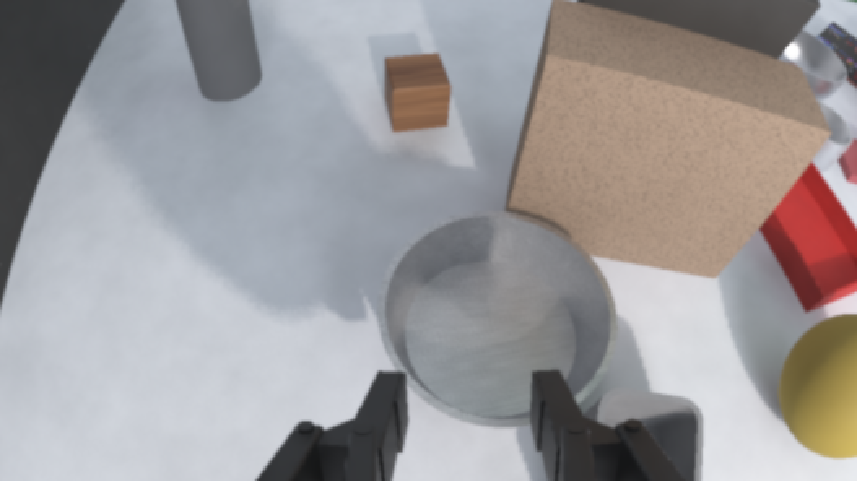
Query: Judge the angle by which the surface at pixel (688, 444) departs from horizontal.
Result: Roughly 89 deg
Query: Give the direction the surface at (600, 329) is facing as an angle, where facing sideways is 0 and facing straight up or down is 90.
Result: Roughly 15 deg
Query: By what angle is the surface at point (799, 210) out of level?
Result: Roughly 0 deg
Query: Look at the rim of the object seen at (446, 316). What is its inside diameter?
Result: Roughly 9.0 cm
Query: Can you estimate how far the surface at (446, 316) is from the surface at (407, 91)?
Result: Roughly 12.1 cm
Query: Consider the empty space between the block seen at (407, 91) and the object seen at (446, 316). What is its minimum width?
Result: Roughly 8.2 cm
